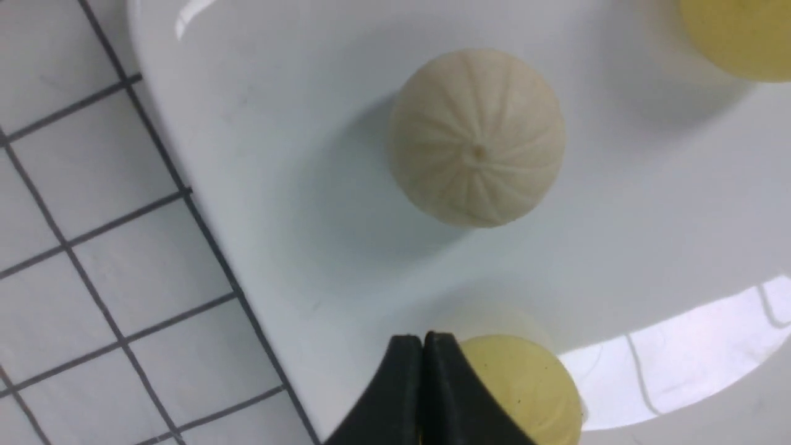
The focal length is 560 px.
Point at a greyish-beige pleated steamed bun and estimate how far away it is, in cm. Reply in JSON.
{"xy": [476, 139], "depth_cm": 14.1}
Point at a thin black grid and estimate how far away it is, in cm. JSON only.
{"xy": [93, 186], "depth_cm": 20.0}
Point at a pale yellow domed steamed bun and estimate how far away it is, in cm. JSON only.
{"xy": [532, 382], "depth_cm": 17.3}
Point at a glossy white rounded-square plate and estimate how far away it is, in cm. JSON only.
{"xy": [279, 186], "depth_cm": 18.4}
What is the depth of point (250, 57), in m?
0.174
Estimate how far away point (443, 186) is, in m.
0.144
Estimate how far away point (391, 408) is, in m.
0.085
